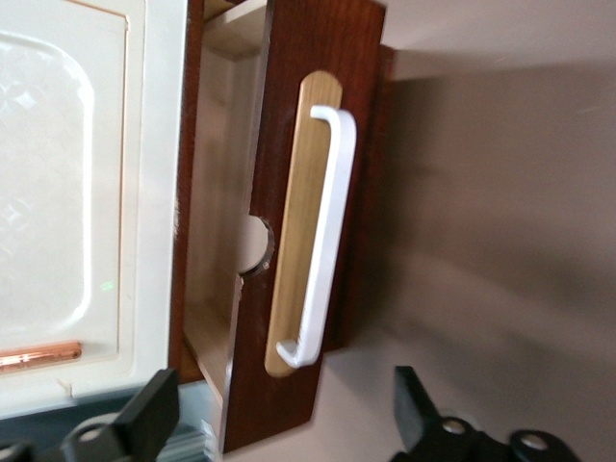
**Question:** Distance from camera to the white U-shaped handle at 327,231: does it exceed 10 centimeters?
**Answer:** Yep

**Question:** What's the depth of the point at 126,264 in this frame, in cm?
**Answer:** 30.7

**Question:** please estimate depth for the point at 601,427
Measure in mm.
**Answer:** 235

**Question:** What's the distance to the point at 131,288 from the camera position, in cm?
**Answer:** 31.4

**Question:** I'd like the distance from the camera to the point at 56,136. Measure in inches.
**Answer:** 10.3

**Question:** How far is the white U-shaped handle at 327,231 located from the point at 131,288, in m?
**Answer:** 0.188

